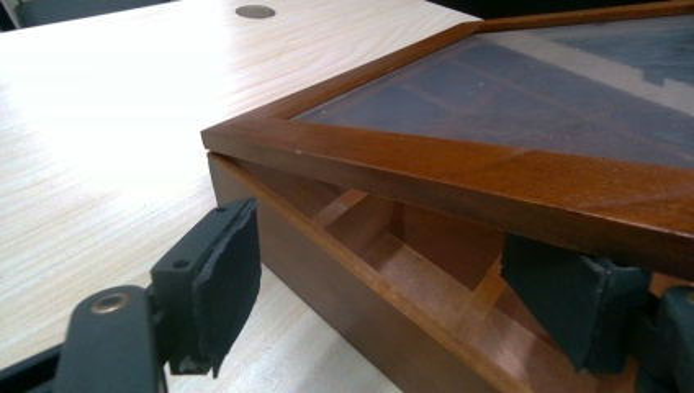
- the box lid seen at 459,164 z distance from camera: 8.6 centimeters
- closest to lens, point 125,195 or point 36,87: point 125,195
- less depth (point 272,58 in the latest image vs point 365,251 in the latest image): point 365,251 in the latest image
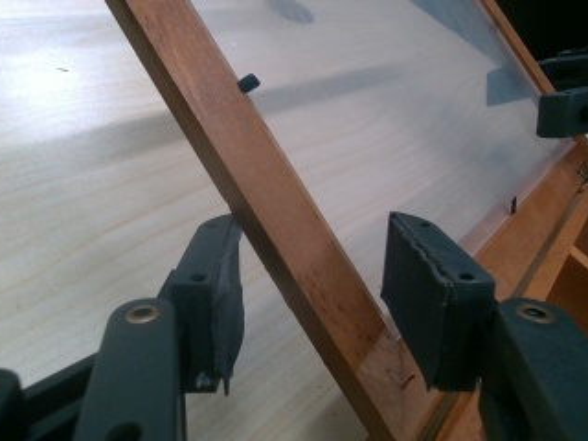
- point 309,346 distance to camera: 15.7 centimeters
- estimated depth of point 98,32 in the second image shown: 23.3 centimeters
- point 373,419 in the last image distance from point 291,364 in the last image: 6.6 centimeters
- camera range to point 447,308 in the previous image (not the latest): 17.5 centimeters
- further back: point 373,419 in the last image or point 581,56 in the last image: point 581,56 in the last image
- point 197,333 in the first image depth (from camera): 6.7 centimeters
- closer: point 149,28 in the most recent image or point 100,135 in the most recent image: point 149,28 in the most recent image
